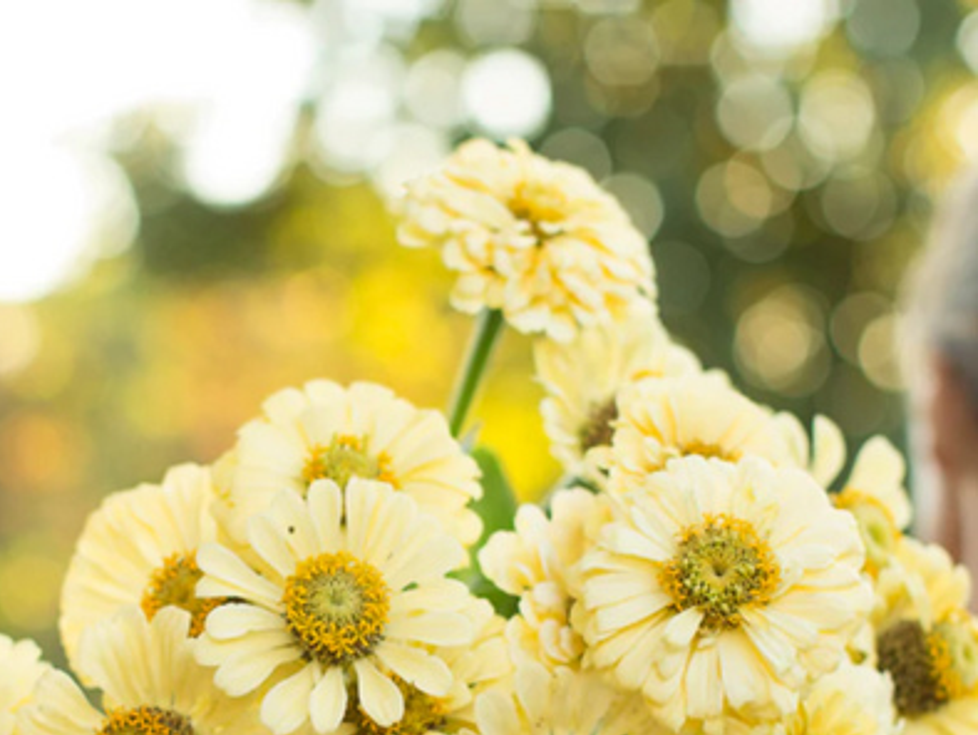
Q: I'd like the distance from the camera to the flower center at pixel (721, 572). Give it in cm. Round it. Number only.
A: 50
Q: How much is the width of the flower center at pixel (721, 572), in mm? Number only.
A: 26
